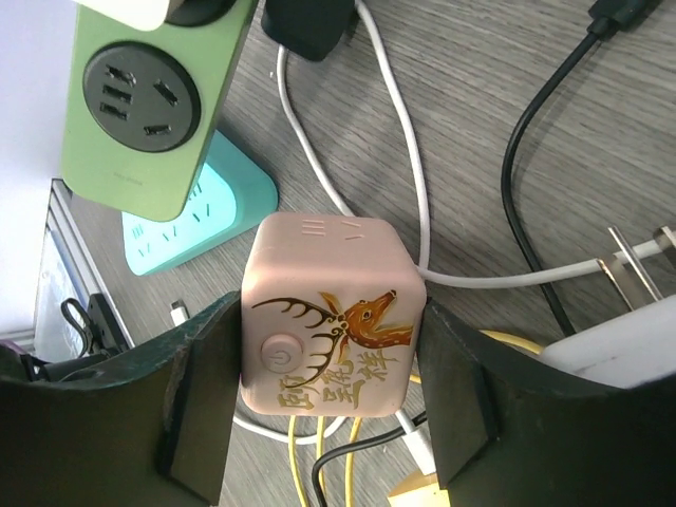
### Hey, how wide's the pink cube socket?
Around 5.2 cm.

